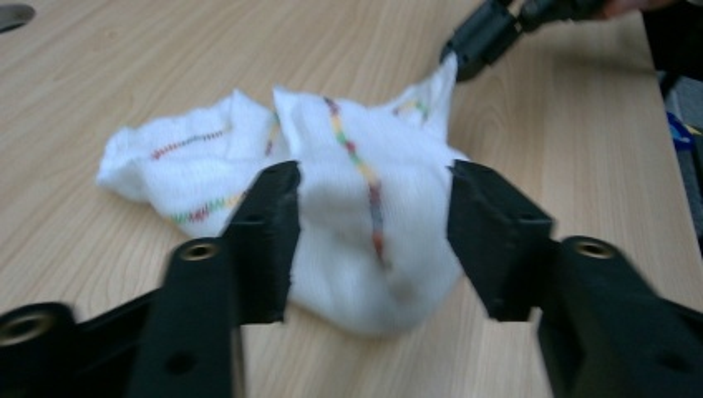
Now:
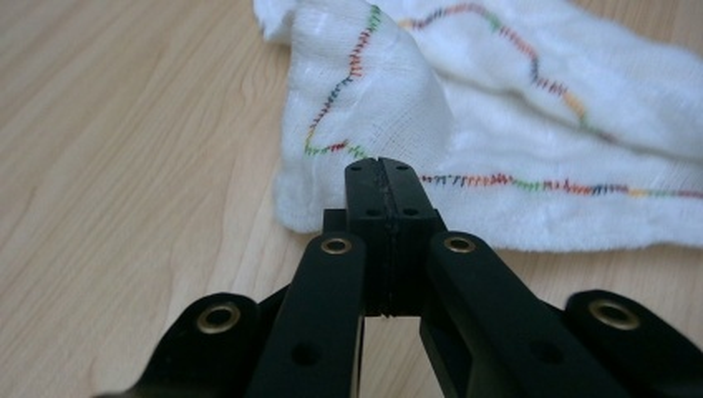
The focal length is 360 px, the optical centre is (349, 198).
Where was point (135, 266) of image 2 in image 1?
out of view
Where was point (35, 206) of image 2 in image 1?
out of view
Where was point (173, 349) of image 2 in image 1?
on the gripper
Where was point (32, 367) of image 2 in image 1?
out of view
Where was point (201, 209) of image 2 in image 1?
out of view
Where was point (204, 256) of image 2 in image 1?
out of view
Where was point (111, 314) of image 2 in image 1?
out of view
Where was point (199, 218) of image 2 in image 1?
out of view
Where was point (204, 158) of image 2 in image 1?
out of view
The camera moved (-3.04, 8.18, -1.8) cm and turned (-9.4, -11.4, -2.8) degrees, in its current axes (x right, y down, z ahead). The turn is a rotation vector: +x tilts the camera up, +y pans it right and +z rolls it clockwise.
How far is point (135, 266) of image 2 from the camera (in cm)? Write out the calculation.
In image 1: out of view, so can't triangulate
Depth by eye ≈ 16.6 cm
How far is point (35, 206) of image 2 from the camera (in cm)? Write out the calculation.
In image 1: out of view, so can't triangulate
Depth by eye ≈ 18.7 cm
